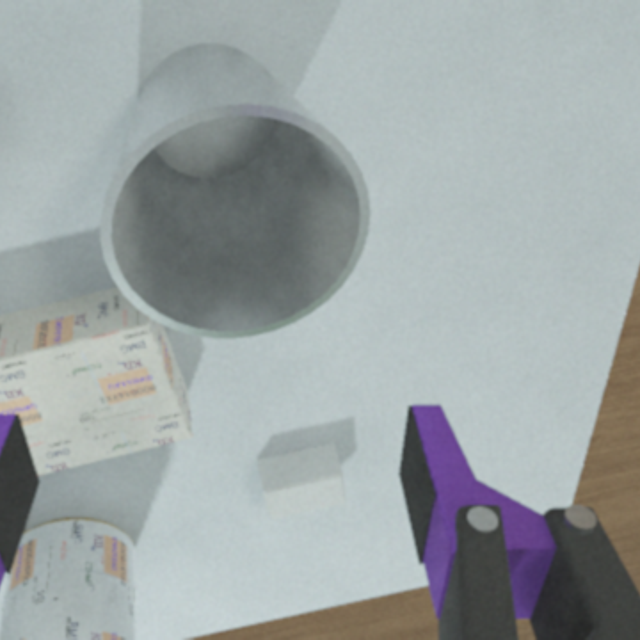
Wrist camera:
For alignment with the box @ <68, 379>, what lateral step should the arm take, in mm? 73 millimeters left
side-to-side offset of the can @ <72, 584> from fingertips
Give it in mm. 92 millimeters left
How far must the end effector move forward until its tips are level with the can @ <72, 584>, in mm? 121 millimeters
How much more forward travel do the fingers need to be level with the cup @ <230, 200>, in mm? 147 millimeters
How far forward along the gripper's axis does the box @ <68, 379> sit relative to the gripper's fingertips, in mm? 129 millimeters
Quick check: fingertips to the spot at pixel <539, 251>, along the approach axis, how far, in mm? 191 millimeters
What forward distance along the approach axis separates the fingertips from the spot at pixel <248, 324>, in mm? 83 millimeters
